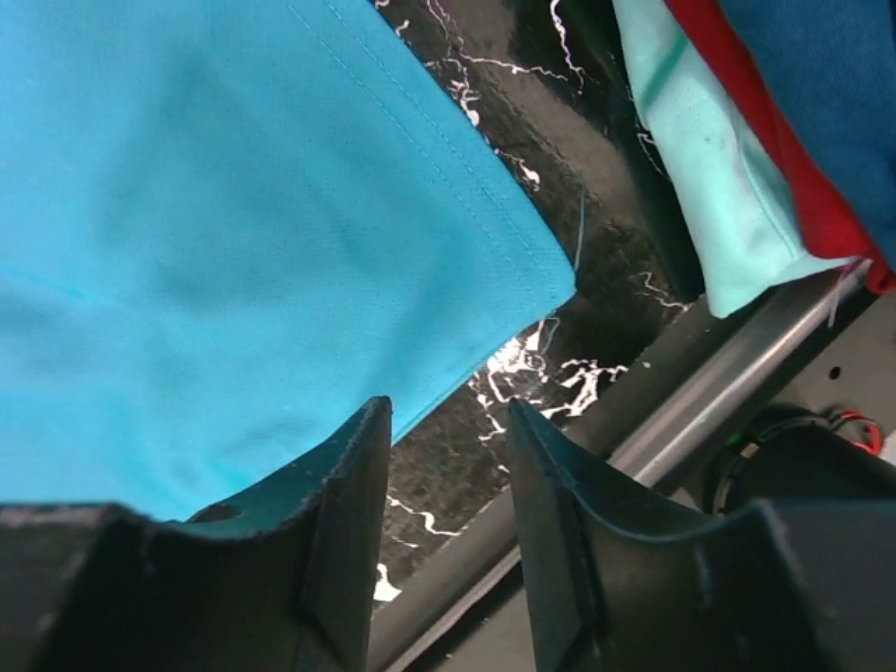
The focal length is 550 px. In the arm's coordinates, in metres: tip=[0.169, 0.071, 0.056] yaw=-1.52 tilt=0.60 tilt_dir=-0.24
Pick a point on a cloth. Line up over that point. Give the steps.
Cloth: at (266, 231)
Where the gripper would land: (423, 359)
Offset right in the picture ≈ -0.048 m
Offset up in the picture ≈ 0.045 m
Picture right, in the arm's axes = (cos(yaw), sin(yaw)) = (cos(-1.52), sin(-1.52)) = (0.051, -0.999)
Picture up, in the arm's axes = (-sin(yaw), cos(yaw)) = (0.999, 0.051)
Move = offset right × picture right + offset up × picture up = -0.048 × (0.051, -0.999) + 0.045 × (0.999, 0.051) = (0.043, 0.050) m
New position = tip + move = (0.169, 0.071) + (0.043, 0.050) = (0.212, 0.121) m
Distance to move = √(0.043² + 0.050²) = 0.066 m
Lined up before moving (within 0.02 m)? 0.066 ≥ 0.02, so no
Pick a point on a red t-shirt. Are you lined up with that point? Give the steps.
Red t-shirt: at (832, 231)
Where the gripper would land: (423, 359)
Offset right in the picture ≈ 0.137 m
Offset up in the picture ≈ 0.042 m
Picture right, in the arm's axes = (cos(yaw), sin(yaw)) = (cos(-1.52), sin(-1.52)) = (0.051, -0.999)
Picture up, in the arm's axes = (-sin(yaw), cos(yaw)) = (0.999, 0.051)
Move = offset right × picture right + offset up × picture up = 0.137 × (0.051, -0.999) + 0.042 × (0.999, 0.051) = (0.049, -0.135) m
New position = tip + move = (0.169, 0.071) + (0.049, -0.135) = (0.218, -0.064) m
Distance to move = √(0.049² + (-0.135)²) = 0.144 m
Lined up (within 0.02 m)? 0.144 ≥ 0.02, so no
